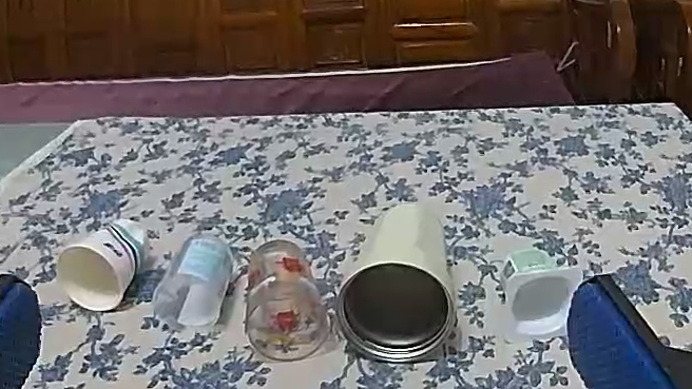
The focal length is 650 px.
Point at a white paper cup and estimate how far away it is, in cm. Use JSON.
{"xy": [98, 269], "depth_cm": 56.3}
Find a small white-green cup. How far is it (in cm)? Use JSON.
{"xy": [535, 289], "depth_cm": 46.8}
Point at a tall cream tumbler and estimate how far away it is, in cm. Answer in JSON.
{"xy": [401, 287], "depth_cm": 49.3}
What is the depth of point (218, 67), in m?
1.712
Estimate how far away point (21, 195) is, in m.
0.827
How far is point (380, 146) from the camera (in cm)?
87.7
